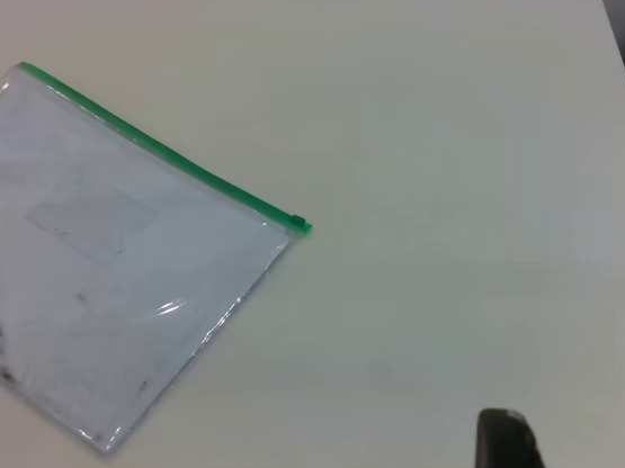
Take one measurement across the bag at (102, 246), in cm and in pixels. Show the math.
Physical size: about 23.4 cm
Edges: (19, 394), (161, 144)
Size in pixels = sqrt((161 - 19)^2 + (394 - 144)^2) = 288 px
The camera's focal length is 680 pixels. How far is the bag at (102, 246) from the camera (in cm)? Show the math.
Distance = focal length * physical size / size in pixels = 680 * 23.4 / 288 = 55.2 cm
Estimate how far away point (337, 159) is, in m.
0.595
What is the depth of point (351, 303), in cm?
52.9
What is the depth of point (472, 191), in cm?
58.0
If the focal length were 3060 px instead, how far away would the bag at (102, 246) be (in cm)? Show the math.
Distance = focal length * physical size / size in pixels = 3060 * 23.4 / 288 = 248.6 cm
